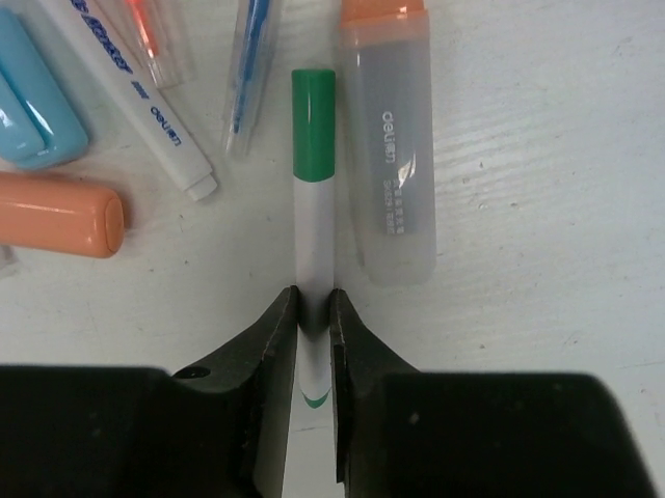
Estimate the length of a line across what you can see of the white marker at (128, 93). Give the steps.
Actual size ≈ 1.2 cm
Edges: (116, 102), (149, 78)
Size in pixels = √((149 - 116)² + (102 - 78)²) = 41 px
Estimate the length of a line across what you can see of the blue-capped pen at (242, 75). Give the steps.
Actual size ≈ 1.1 cm
Edges: (229, 73), (266, 80)
Size in pixels = √((266 - 229)² + (80 - 73)²) = 38 px
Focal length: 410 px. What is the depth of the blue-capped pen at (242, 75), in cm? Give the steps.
Depth = focal length × actual size / size in pixels = 410 × 1.1 / 38 = 11.9 cm
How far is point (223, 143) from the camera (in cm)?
12.6
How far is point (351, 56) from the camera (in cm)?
11.1
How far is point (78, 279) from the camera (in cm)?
15.0
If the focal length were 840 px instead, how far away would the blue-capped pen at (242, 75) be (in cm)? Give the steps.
Depth = focal length × actual size / size in pixels = 840 × 1.1 / 38 = 24.3 cm
